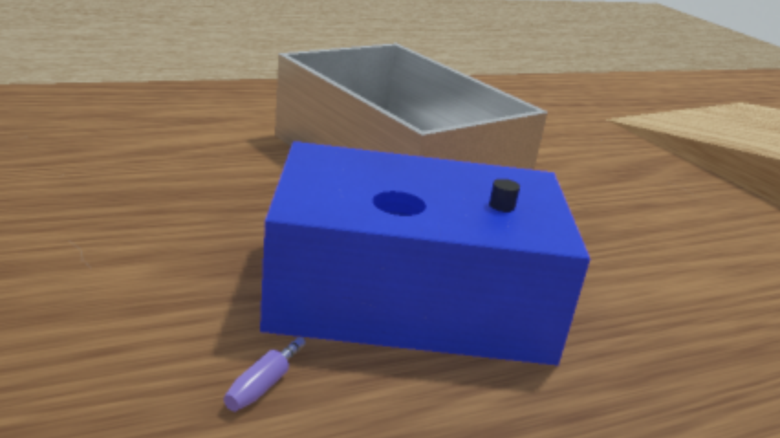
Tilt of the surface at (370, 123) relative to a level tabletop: 90°
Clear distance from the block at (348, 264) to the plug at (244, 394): 0.7 cm
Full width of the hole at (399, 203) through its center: 1.9 cm
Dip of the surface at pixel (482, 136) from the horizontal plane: 90°
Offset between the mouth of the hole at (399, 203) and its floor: 0.8 cm
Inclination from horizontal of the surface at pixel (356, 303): 90°
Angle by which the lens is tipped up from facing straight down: 62°
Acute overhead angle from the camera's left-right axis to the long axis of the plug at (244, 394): 62°
